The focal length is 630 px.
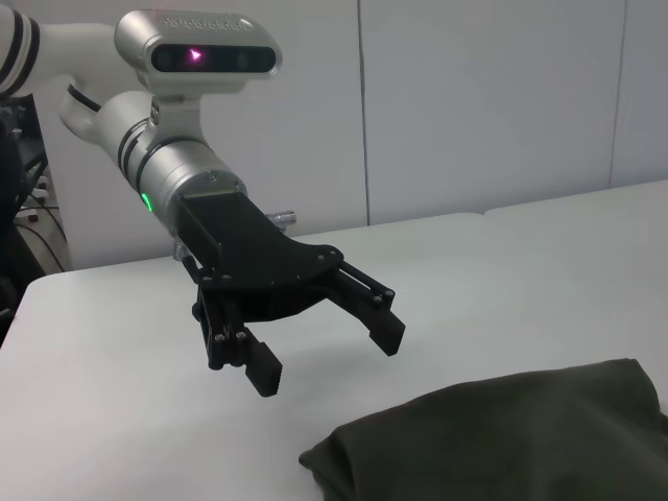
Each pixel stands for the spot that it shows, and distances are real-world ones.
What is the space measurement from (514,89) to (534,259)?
275mm

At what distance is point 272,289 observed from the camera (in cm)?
35.1

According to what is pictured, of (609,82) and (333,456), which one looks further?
(609,82)

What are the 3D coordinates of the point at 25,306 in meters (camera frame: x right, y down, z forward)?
(-0.334, 0.057, 0.678)

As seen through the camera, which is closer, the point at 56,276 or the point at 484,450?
the point at 484,450

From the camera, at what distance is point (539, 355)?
516 millimetres

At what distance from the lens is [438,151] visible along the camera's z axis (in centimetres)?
86.6

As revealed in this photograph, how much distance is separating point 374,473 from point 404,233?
0.46 meters

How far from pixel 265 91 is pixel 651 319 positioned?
498mm

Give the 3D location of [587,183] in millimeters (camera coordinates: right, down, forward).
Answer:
(366, -103, 942)

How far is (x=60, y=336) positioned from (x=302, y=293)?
1.130 ft

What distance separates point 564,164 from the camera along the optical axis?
92.0cm

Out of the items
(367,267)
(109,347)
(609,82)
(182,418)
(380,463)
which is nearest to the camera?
(380,463)

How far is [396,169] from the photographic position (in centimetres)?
85.9

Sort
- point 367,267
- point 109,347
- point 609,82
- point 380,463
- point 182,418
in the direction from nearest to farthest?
point 380,463 → point 182,418 → point 109,347 → point 367,267 → point 609,82

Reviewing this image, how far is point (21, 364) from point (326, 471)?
1.042ft

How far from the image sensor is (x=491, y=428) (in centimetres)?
42.8

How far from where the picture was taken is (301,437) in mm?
434

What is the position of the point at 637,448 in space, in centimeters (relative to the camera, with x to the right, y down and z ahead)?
(18.7, 12.3, 40.2)

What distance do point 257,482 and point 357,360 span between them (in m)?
0.16

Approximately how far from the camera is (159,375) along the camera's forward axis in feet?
1.73

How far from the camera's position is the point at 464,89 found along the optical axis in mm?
842

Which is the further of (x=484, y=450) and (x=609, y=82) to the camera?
(x=609, y=82)
